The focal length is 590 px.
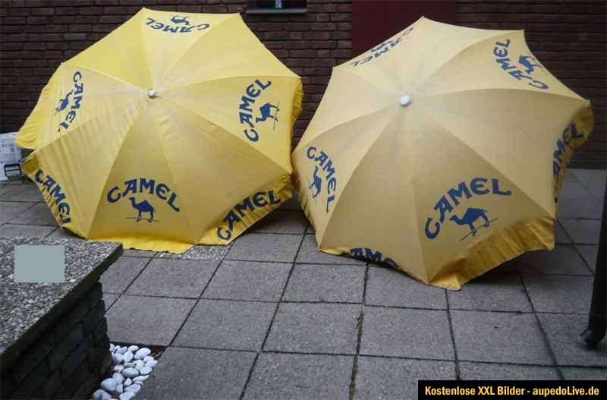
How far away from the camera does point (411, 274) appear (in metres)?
4.09

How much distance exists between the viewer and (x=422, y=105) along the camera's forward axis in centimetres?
405

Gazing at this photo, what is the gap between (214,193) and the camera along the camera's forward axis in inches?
181

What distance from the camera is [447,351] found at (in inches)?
131

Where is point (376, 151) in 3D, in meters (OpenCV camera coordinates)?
(0.51, -0.34, 4.11)

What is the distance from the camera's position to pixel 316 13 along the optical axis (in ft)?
20.3

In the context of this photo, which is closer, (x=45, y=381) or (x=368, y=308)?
(x=45, y=381)

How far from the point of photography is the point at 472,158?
3822 millimetres

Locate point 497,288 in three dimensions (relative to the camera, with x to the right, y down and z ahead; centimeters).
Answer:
(131, 60, 398)

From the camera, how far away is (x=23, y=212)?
5.55 meters

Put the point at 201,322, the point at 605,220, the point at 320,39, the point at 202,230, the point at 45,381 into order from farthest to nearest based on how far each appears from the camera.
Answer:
the point at 320,39 > the point at 202,230 > the point at 201,322 > the point at 605,220 > the point at 45,381

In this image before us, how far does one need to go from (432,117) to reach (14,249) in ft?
8.80

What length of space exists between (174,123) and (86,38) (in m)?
2.73

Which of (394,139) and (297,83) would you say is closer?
(394,139)

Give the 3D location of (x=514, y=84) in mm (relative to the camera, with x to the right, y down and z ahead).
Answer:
(1420, -775, 3973)

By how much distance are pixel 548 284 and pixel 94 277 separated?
9.58ft

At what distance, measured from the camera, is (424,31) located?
15.1 feet

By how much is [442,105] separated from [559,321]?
5.14 feet

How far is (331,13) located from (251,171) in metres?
2.40

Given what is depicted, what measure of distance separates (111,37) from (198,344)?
120 inches

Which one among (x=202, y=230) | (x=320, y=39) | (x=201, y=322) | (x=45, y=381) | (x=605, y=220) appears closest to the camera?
(x=45, y=381)

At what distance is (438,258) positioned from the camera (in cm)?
395

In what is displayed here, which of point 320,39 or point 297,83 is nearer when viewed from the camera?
point 297,83
